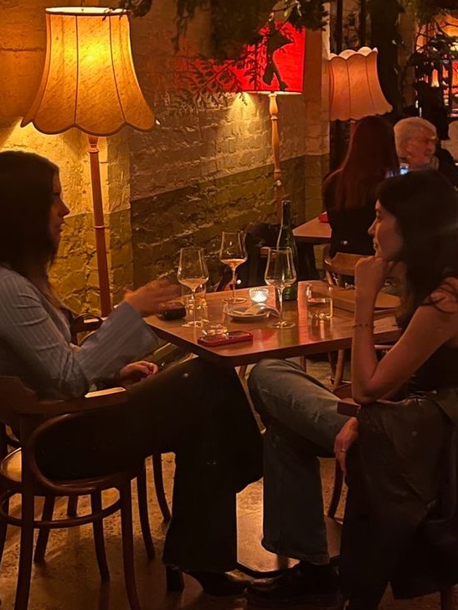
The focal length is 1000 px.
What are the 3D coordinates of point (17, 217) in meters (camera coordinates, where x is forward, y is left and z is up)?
(2.05, 0.43, 0.18)

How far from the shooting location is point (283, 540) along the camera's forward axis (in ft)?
7.35

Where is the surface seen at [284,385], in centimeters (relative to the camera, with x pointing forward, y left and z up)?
(220, -12, -18)

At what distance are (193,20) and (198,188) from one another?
1.43 metres

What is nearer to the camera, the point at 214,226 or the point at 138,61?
the point at 138,61

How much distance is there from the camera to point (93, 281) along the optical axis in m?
3.28

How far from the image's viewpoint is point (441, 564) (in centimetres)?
192

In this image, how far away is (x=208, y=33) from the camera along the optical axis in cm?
134

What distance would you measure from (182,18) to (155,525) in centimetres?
177

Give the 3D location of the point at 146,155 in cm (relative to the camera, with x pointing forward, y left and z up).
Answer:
(324, 26, 48)

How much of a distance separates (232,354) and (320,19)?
38.8 inches

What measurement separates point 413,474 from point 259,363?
1.78ft

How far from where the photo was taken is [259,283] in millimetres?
3247

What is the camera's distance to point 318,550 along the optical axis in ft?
7.35

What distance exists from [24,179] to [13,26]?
1.21 metres

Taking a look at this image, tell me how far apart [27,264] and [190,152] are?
692mm

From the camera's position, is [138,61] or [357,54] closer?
[357,54]

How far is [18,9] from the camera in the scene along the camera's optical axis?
306 centimetres

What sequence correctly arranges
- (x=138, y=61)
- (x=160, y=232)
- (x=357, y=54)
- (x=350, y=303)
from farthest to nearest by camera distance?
(x=160, y=232) > (x=350, y=303) > (x=138, y=61) > (x=357, y=54)

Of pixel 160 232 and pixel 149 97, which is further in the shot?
pixel 160 232

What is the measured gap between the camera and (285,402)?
2177 millimetres

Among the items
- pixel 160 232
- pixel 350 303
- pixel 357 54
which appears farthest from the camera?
pixel 160 232

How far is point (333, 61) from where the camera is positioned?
2.04 meters
